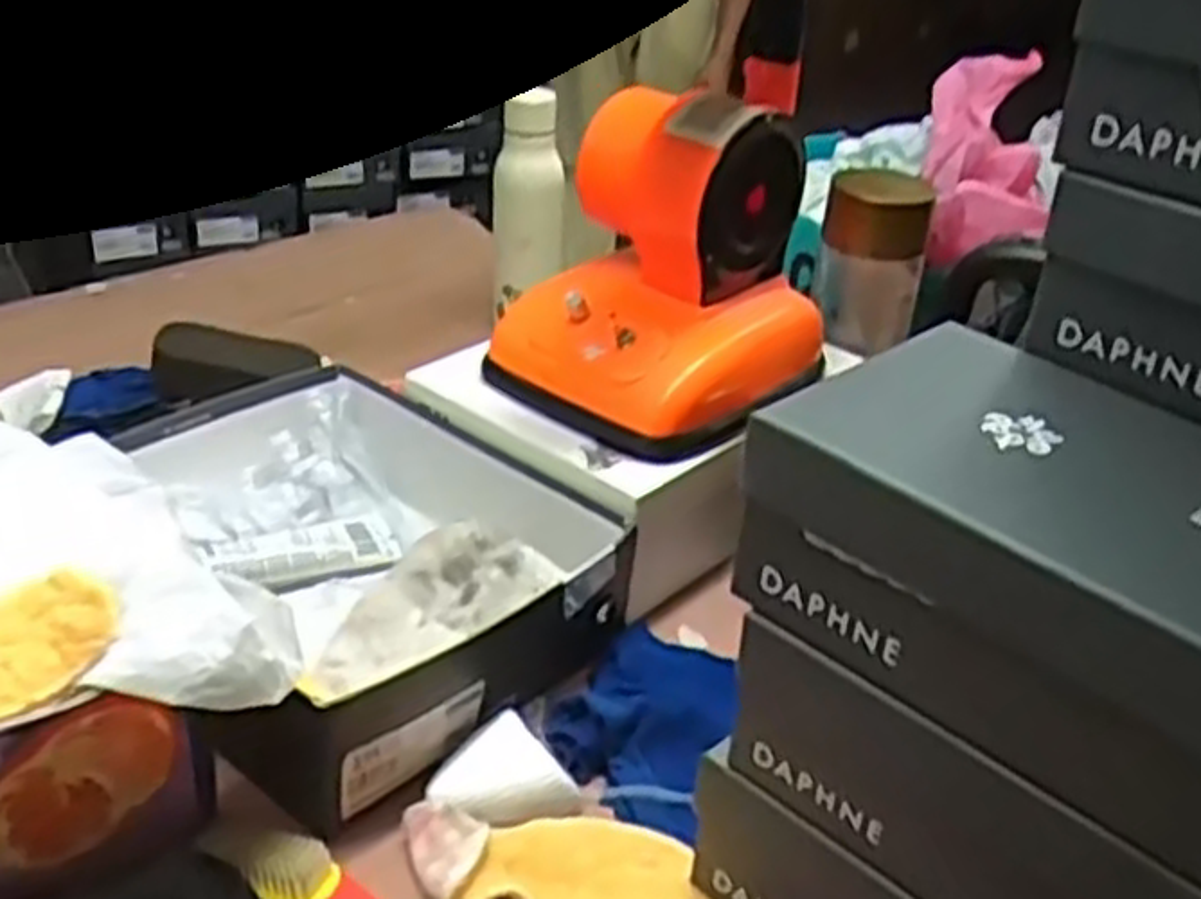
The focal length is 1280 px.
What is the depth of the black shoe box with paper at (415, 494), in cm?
82.6
